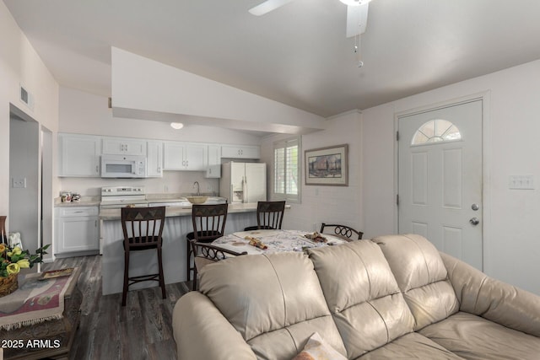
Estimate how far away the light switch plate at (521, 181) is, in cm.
242.0
